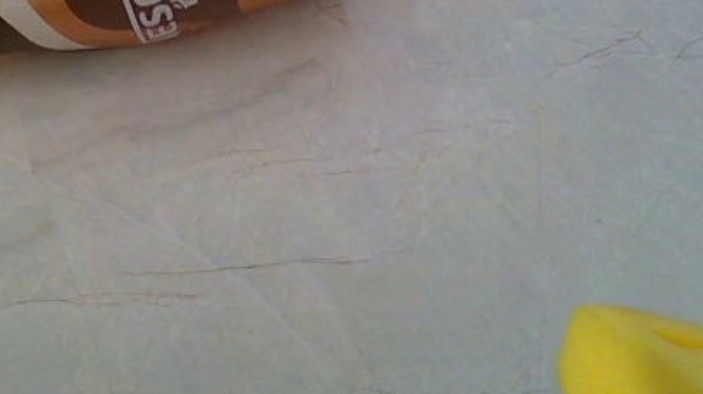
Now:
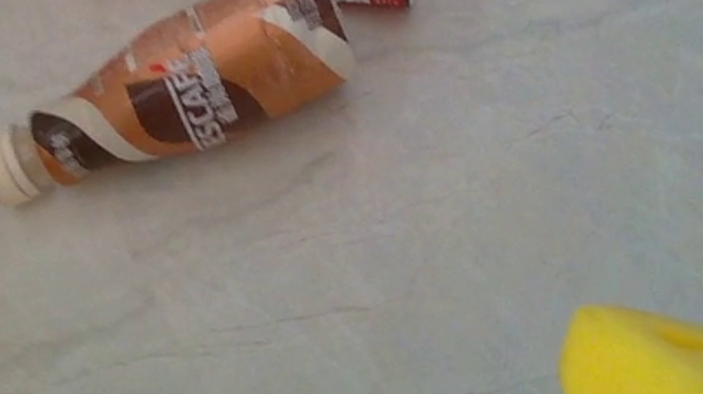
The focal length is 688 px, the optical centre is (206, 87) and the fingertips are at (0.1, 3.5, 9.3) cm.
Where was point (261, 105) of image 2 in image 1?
out of view
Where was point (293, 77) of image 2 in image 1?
out of view
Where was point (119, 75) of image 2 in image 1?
out of view
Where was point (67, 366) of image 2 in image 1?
out of view
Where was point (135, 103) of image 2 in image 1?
out of view
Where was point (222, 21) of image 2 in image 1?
out of view
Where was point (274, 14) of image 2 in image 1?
out of view
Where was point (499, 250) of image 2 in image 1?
[537, 200]
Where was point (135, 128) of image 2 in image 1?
[54, 0]
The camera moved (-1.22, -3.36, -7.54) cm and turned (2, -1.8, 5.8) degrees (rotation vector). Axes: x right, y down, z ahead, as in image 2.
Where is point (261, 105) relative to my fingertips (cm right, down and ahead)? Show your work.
Same point in image 1: out of view, so can't triangulate
Estimated depth: about 27.1 cm
Right of the camera = (x - centre x) * depth / focal length = (261 - 206) * 27.1 / 688 = 2.2 cm
Down from the camera = (y - centre y) * depth / focal length = (105 - 87) * 27.1 / 688 = 0.7 cm
From the fingertips = (right, down, depth) - fingertips = (2.2, 0.7, 27.1) - (0.1, 3.5, 9.3) = (2.1, -2.8, 17.8) cm
Between the fingers? no
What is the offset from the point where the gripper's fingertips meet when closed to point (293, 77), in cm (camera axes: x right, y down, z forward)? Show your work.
Same point in image 1: out of view, so can't triangulate
Estimated depth: about 26.8 cm
Right of the camera = (x - centre x) * depth / focal length = (293 - 206) * 26.8 / 688 = 3.4 cm
Down from the camera = (y - centre y) * depth / focal length = (77 - 87) * 26.8 / 688 = -0.4 cm
From the fingertips = (right, down, depth) - fingertips = (3.4, -0.4, 26.8) - (0.1, 3.5, 9.3) = (3.3, -3.9, 17.5) cm
Between the fingers? no
